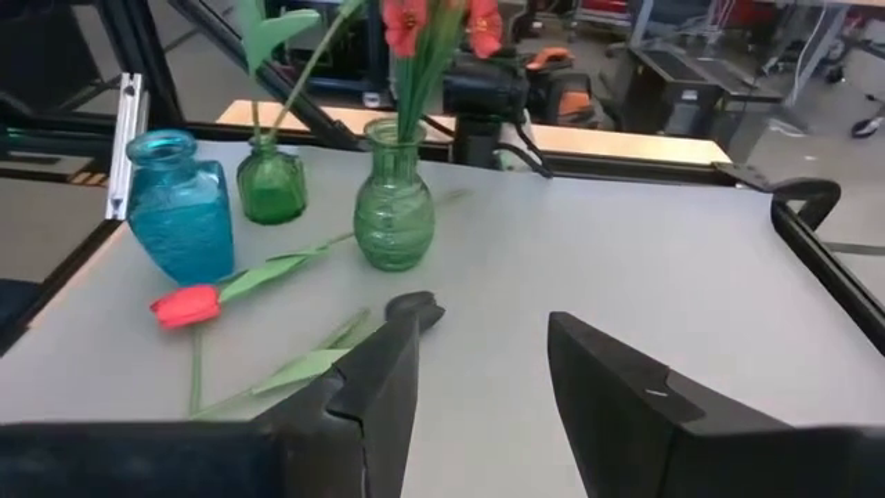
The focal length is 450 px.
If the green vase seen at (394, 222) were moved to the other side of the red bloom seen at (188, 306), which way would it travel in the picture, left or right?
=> left
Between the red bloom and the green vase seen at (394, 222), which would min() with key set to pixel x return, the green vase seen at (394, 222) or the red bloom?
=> the red bloom
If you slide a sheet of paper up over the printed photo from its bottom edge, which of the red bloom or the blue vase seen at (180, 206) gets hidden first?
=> the red bloom
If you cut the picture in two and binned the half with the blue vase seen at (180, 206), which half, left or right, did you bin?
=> left
